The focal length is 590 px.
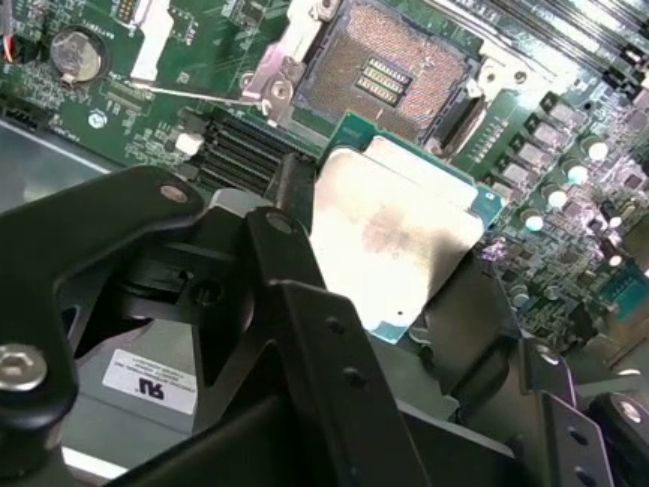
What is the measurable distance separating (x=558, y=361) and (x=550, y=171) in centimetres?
16.2

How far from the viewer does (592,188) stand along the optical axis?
0.26 meters

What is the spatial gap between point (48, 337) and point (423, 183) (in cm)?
9.5

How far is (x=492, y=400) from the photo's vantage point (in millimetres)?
113

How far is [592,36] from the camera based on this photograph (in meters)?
0.23

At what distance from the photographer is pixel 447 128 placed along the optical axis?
252mm

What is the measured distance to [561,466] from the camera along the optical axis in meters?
0.08

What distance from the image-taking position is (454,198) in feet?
0.47

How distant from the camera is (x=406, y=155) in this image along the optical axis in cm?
13.9

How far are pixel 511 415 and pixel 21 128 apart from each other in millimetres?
241

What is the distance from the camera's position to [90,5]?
0.24 metres

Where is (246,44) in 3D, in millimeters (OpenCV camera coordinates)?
(-31, -79, 240)

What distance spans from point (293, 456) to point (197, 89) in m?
0.21

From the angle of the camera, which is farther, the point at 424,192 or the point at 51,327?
the point at 424,192

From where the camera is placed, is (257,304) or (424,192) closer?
(257,304)

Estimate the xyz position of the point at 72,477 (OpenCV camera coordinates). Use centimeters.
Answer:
(-2.8, 2.6, 6.4)

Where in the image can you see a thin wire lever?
(180, 92)

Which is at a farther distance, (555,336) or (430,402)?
(555,336)
